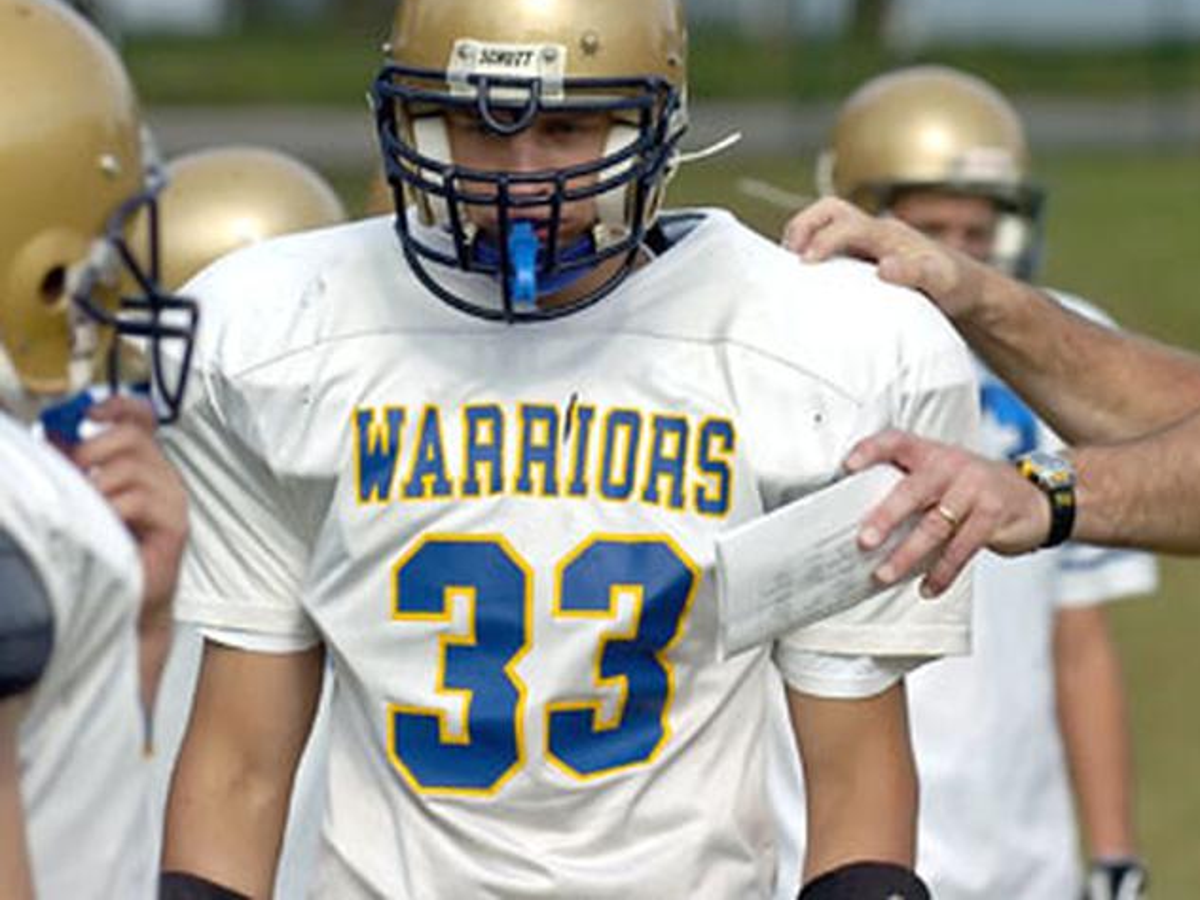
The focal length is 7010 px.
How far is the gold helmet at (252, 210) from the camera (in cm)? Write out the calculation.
Endpoints: (161, 280), (344, 205)
Actual span ~ 30.5 cm
Span in pixels = sqrt((344 - 161)**2 + (280 - 205)**2) = 198 px
Depth = focal length * actual span / span in pixels = 7010 * 30.5 / 198 = 1079.8 cm
